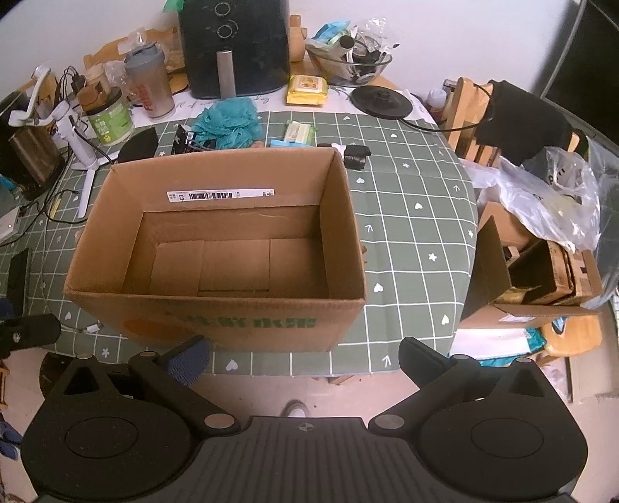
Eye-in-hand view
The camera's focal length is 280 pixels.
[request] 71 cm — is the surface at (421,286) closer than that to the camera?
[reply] Yes.
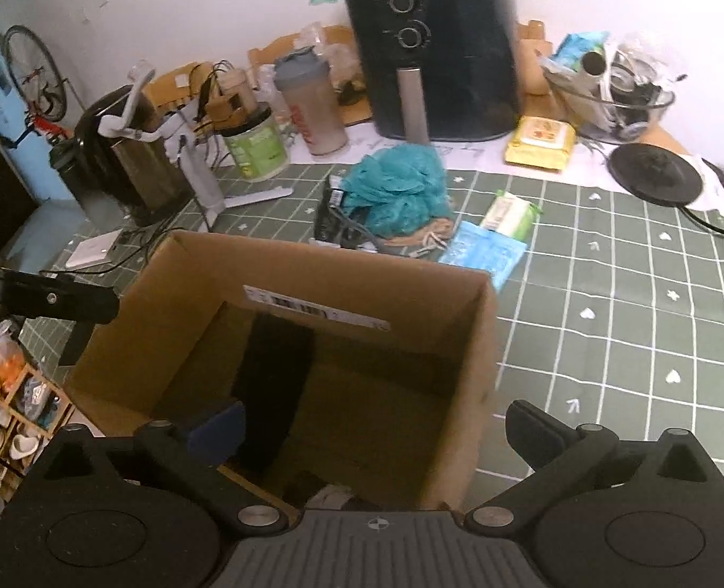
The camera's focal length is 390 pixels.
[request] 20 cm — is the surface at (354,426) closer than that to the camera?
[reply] No.
